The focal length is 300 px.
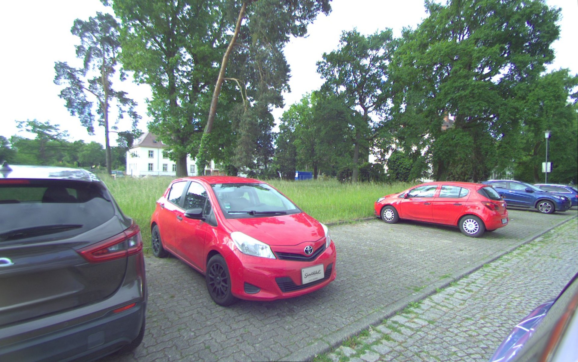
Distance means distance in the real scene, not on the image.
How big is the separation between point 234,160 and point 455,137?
1013 inches

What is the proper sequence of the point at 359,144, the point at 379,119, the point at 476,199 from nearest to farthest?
1. the point at 476,199
2. the point at 379,119
3. the point at 359,144

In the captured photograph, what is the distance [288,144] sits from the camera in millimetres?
55240

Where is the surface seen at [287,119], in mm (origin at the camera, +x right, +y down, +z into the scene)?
(338, -10506, 56202)

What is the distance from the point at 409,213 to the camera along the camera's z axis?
9698 millimetres

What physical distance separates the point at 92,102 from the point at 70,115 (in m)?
3.02

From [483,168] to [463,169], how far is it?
10.1 feet

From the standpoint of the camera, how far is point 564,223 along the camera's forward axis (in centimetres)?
1127

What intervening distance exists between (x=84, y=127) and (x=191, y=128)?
21.1 meters

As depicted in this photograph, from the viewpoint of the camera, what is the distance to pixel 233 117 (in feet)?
83.5

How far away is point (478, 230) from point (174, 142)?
26.2 m

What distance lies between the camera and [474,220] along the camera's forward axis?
328 inches

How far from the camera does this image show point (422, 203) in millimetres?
9380

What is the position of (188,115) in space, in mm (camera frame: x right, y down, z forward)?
(-9768, -6030, 30249)

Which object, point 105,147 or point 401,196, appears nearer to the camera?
point 401,196

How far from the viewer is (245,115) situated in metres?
24.1

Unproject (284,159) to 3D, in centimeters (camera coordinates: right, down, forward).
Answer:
(-11, -321, 5639)

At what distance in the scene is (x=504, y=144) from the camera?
107 feet

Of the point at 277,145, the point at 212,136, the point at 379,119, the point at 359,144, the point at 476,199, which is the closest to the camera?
the point at 476,199

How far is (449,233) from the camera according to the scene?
27.8ft

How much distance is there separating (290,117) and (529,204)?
4278 cm

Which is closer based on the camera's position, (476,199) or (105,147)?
(476,199)

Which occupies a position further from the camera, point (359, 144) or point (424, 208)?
point (359, 144)
